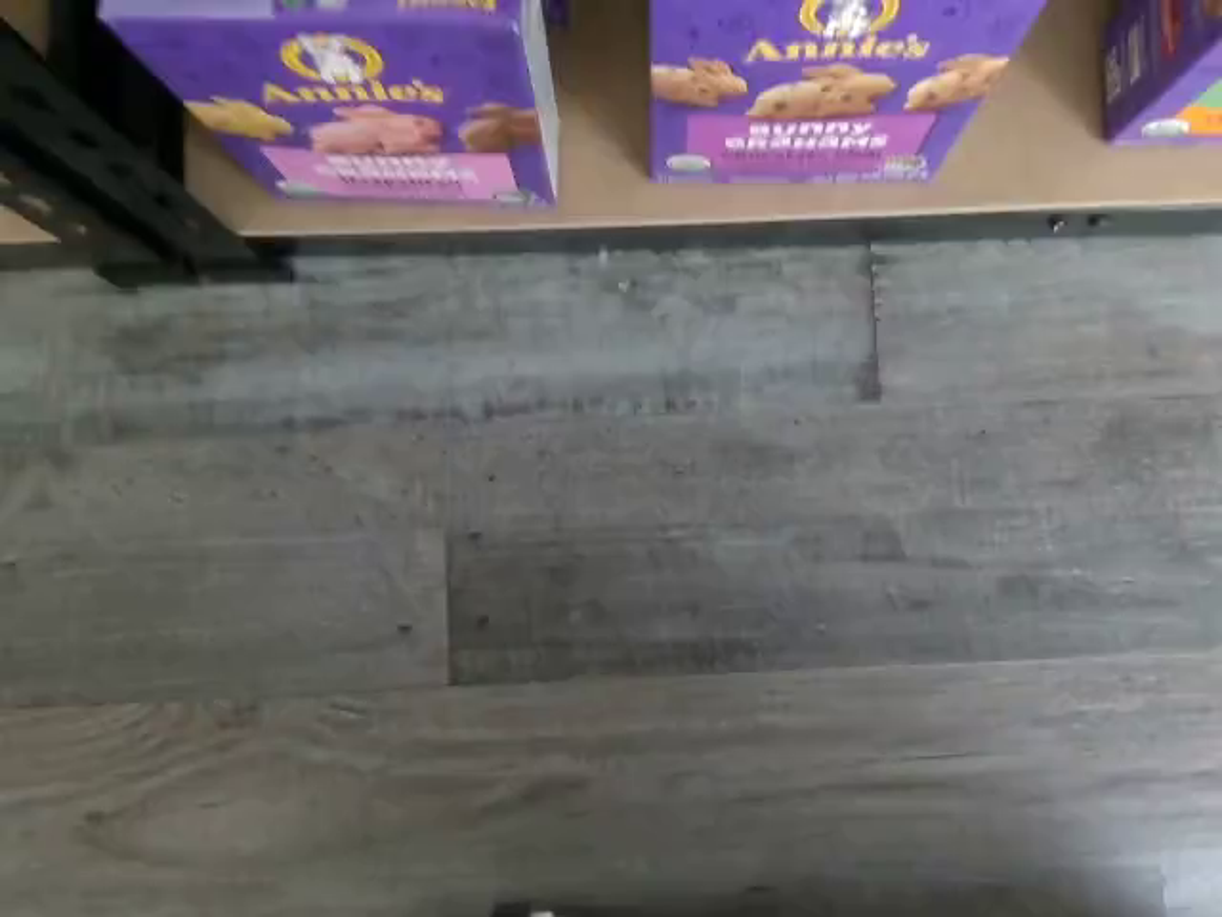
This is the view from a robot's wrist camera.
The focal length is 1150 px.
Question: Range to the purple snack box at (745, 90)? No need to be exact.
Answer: The camera sees the purple snack box at (745, 90) at a depth of 47 cm.

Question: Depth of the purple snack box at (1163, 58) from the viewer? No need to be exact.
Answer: The distance from the camera to the purple snack box at (1163, 58) is 51 cm.

